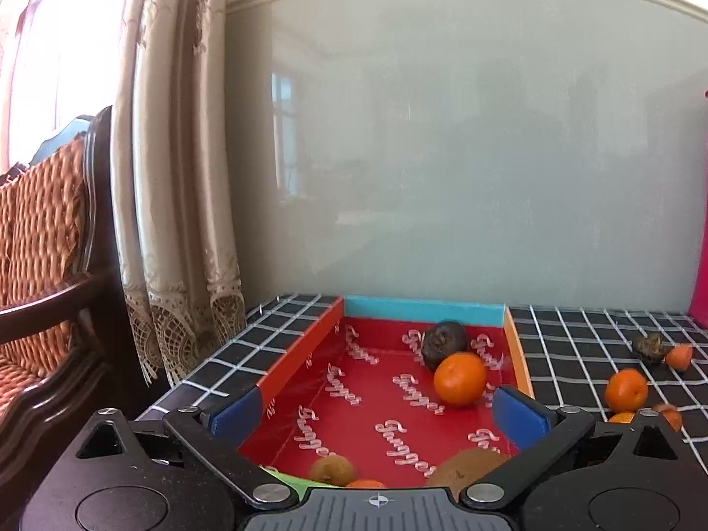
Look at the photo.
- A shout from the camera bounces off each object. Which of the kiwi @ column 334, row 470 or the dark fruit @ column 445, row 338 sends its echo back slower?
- the dark fruit
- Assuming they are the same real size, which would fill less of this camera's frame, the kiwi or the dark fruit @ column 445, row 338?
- the dark fruit
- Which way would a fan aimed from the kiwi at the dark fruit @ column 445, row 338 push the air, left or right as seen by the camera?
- right
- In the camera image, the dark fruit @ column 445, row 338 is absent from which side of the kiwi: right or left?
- left
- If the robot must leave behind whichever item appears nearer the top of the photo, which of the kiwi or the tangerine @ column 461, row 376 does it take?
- the kiwi
